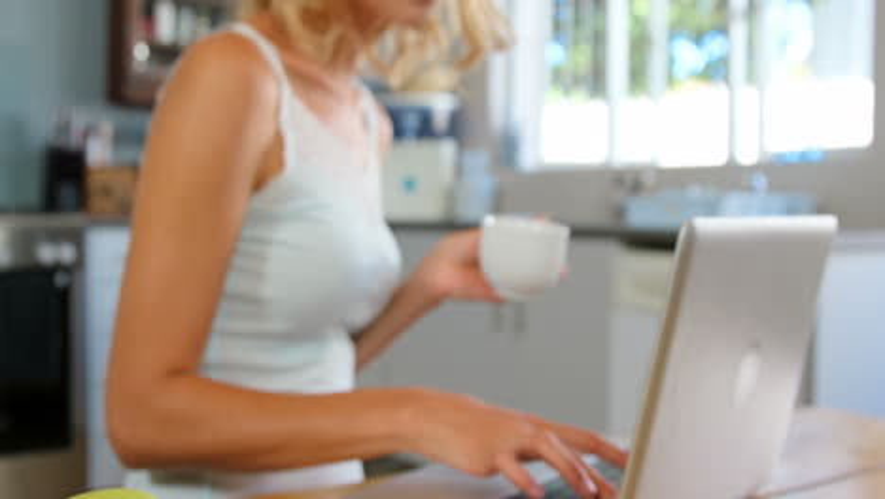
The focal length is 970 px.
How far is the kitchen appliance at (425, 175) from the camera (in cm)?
360.5
